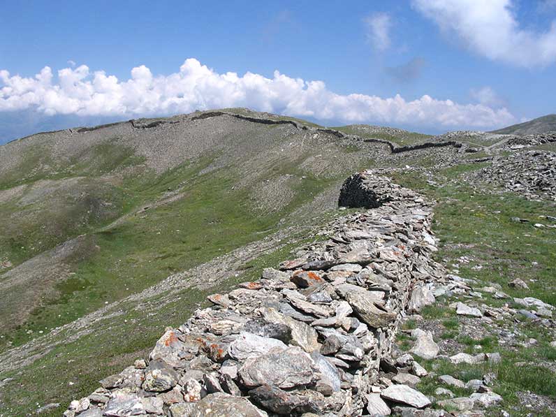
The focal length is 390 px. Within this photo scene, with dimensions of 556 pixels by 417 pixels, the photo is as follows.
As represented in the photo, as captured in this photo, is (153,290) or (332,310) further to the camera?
(153,290)

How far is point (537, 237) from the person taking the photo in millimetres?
28297

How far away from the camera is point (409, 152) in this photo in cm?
7988

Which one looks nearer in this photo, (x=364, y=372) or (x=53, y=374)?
(x=364, y=372)

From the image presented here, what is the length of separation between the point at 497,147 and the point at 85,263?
231ft

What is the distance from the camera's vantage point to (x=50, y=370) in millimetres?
26016

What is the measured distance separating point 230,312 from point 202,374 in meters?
4.11

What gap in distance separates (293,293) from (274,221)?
5947 centimetres

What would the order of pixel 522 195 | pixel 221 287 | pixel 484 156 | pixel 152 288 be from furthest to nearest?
pixel 484 156 > pixel 152 288 > pixel 522 195 > pixel 221 287

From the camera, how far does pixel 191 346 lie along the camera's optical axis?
1188 cm

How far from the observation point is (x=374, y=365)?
1296 centimetres

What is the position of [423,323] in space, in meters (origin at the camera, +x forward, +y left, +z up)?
(17.98, -6.67, -5.24)

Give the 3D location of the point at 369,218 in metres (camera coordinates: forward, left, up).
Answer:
(29.59, -6.86, -0.79)

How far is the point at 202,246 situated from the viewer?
67.7 meters

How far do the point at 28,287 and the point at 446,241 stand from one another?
53133mm

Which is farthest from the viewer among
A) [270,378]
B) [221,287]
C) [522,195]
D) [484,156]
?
[484,156]

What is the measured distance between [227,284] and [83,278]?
119 feet

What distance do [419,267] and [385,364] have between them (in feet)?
32.3

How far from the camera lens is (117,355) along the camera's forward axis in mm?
24125

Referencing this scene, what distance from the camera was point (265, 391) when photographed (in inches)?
357

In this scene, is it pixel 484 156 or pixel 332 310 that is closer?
pixel 332 310

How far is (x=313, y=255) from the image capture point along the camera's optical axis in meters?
20.4

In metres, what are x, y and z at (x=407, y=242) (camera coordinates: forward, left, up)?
(24.17, -7.97, -2.11)
